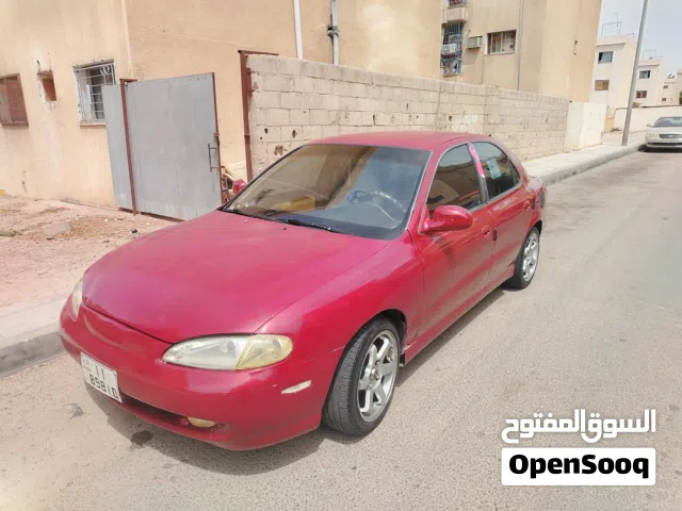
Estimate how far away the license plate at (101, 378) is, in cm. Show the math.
Opposite edges: (81, 354), (121, 402)
Physical span ≈ 26.7 cm
Apparent span = sqrt((121 - 81)^2 + (402 - 354)^2) = 62 px
Focal length ≈ 470 px
Depth = focal length * physical span / apparent span = 470 * 26.7 / 62 = 202.4 cm
